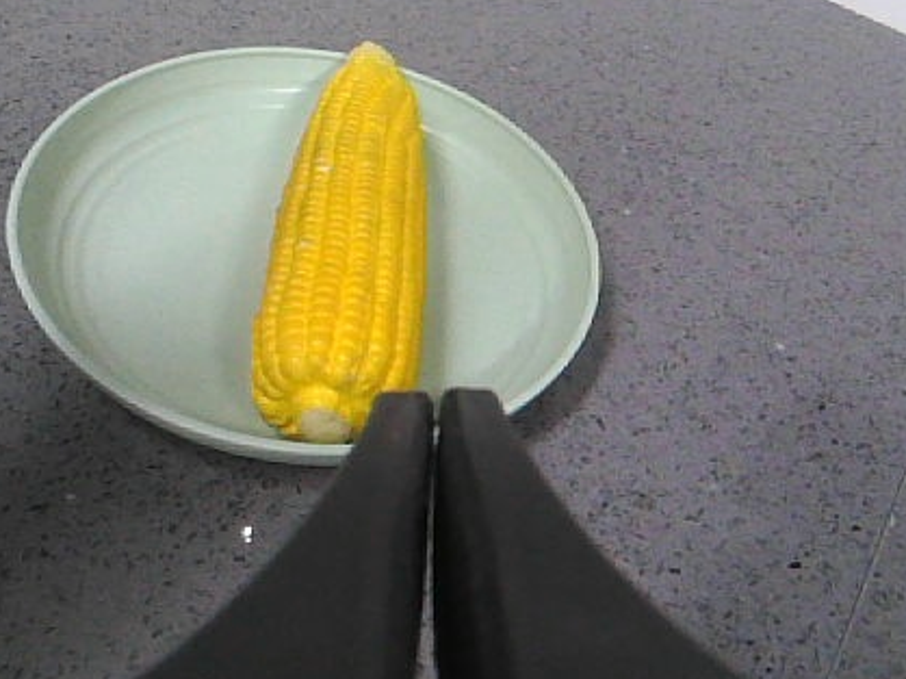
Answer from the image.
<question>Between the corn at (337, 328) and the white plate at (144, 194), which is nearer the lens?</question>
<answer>The corn</answer>
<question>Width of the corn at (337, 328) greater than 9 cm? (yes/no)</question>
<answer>No</answer>
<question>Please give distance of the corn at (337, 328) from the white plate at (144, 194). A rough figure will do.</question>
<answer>About 10 cm</answer>
